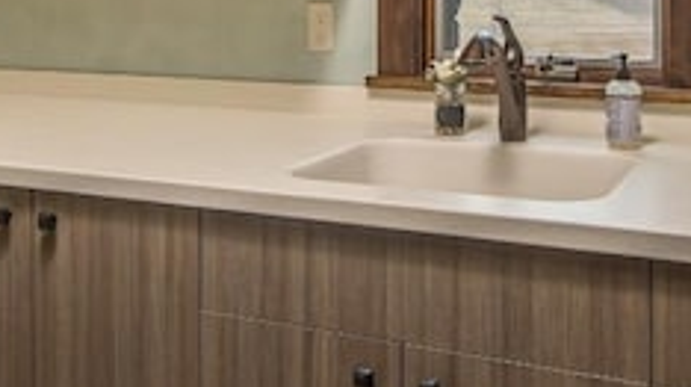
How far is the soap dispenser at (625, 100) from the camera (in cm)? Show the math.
Edge pixels: (623, 52), (623, 149)
Physical size ≈ 17.5 cm
Size in the image = 149 - 52 = 97 px
Focal length ≈ 1080 px
Depth = focal length * physical size / size in the image = 1080 * 17.5 / 97 = 194.8 cm
